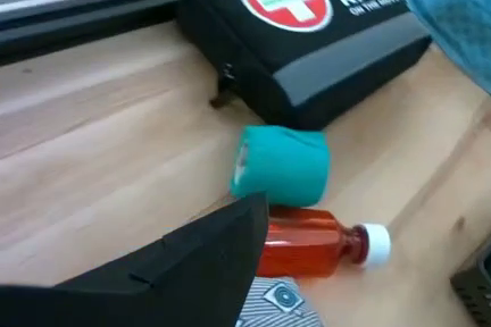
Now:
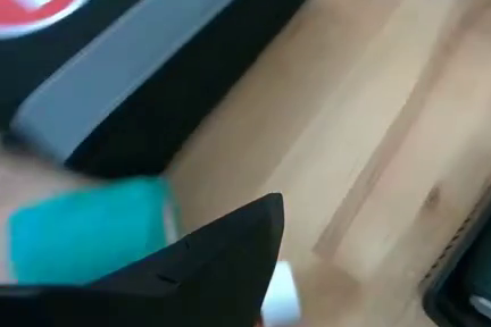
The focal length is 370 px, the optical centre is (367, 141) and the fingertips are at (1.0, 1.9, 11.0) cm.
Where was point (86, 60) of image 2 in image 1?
[318, 57]
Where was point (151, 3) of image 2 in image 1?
[352, 41]
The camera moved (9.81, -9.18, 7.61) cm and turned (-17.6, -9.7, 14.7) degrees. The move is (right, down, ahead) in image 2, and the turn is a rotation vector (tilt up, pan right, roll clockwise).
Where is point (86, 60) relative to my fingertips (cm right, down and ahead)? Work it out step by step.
Match in image 1: (318, 57)
Lens distortion: small
With the camera's turn undone = (318, 57) rotated by (17.6, 9.7, -14.7) degrees = (341, -63)
Disparity in x = 341 - 86 = 255 px
Pixels from centre = 341 - 367 = -26 px
Depth = (focal length × move right - pixels from centre × move ahead) / disparity = (370 × 9.81 - (-26) × 7.61) / 255 = (3629.7 - (-197.86)) / 255 = 3827.56 / 255 = 15.0 cm
Right of the camera = (x - centre x) × depth / focal length = (86 - 367) × 15.0 / 370 = -11.4 cm
Down from the camera = (y - centre y) × depth / focal length = (60 - 141) × 15.0 / 370 = -3.3 cm
From the fingertips = (right, down, depth) - fingertips = (-11.4, -3.3, 15.0) - (1.0, 1.9, 11.0) = (-12.4, -5.2, 4.0) cm
Between the fingers? no
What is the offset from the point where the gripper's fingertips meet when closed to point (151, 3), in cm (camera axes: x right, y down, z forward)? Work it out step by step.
Match in image 1: (352, 41)
Lens distortion: small
With the camera's turn undone = (352, 41) rotated by (17.6, 9.7, -14.7) degrees = (372, -96)
Disparity in x = 372 - 151 = 221 px
Pixels from centre = 372 - 367 = 5 px
Depth = (focal length × move right - pixels from centre × move ahead) / disparity = (370 × 9.81 - 5 × 7.61) / 221 = (3629.7 - 38.05) / 221 = 3591.65 / 221 = 16.3 cm
Right of the camera ≈ -9.7 cm
Down from the camera ≈ -6.1 cm
From the fingertips = (right, down, depth) - fingertips = (-9.7, -6.1, 16.3) - (1.0, 1.9, 11.0) = (-10.7, -8.0, 5.3) cm
Between the fingers? no
